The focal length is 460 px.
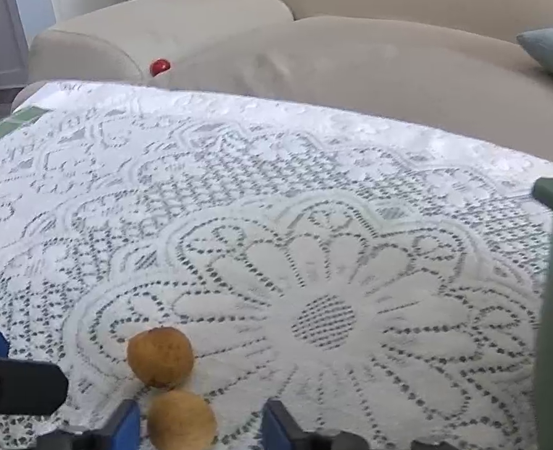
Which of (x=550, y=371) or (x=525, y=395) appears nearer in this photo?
(x=550, y=371)

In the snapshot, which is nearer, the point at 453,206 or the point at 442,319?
the point at 442,319

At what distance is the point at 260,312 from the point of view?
0.742 feet

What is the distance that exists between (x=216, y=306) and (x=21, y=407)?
11.7cm

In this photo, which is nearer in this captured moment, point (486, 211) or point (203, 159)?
point (486, 211)

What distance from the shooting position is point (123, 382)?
0.624 ft

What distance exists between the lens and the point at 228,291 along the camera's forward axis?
241 mm

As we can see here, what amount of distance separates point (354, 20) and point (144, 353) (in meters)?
0.908

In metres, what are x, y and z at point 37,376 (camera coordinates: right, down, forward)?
(-0.081, 0.050, 0.137)

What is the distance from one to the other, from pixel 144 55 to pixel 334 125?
0.451m

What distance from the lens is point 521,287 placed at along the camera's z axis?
0.781ft

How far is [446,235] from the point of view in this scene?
0.280 m

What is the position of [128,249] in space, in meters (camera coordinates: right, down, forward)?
(-0.090, 0.014, 0.274)

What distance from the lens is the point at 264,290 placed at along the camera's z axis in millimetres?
239

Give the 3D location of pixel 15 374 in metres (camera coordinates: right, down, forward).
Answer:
(-0.085, 0.048, 0.129)

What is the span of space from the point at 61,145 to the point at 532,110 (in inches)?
21.03

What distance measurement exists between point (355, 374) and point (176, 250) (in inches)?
5.23

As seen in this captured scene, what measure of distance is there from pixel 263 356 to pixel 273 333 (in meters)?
0.014

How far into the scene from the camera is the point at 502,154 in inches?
15.17

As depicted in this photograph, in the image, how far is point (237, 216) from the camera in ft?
0.991

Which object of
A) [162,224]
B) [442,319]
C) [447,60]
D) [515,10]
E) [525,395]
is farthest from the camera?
[515,10]

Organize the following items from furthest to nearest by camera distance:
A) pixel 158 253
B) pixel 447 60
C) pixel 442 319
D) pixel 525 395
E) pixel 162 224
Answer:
pixel 447 60 → pixel 162 224 → pixel 158 253 → pixel 442 319 → pixel 525 395

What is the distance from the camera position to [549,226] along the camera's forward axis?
290mm
